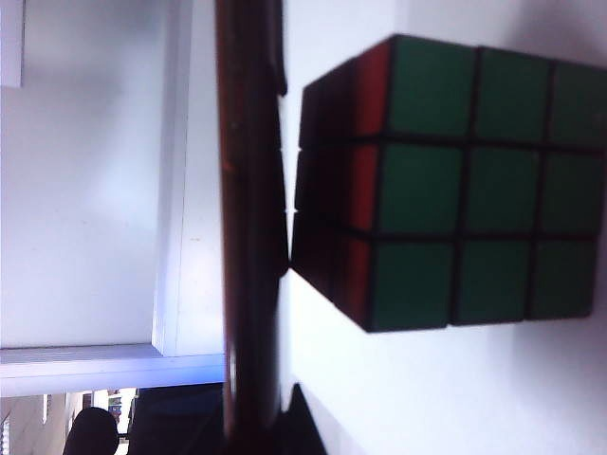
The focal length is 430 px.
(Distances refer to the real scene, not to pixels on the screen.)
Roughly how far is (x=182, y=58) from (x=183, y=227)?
0.239m

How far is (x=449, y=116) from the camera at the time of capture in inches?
3.50

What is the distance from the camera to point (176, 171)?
61.9 centimetres

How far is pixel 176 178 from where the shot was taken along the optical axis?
62.0 cm

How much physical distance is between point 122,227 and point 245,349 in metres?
0.611

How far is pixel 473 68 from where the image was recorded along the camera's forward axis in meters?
0.090

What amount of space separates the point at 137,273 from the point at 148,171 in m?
0.152

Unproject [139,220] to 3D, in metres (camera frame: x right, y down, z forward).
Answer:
(-0.248, -0.008, 0.634)

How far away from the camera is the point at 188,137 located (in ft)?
2.034

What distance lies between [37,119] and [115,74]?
119mm

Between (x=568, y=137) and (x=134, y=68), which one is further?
(x=134, y=68)

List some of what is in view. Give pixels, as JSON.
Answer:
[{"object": "phone", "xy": [249, 190]}]

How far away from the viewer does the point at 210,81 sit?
0.623 meters

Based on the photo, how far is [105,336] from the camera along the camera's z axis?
634 millimetres

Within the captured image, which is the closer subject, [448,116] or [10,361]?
[448,116]

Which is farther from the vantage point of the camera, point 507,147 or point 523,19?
point 523,19

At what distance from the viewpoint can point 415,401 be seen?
0.176 meters

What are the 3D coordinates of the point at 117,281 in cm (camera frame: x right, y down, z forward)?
(-28.0, 8.0, 63.2)
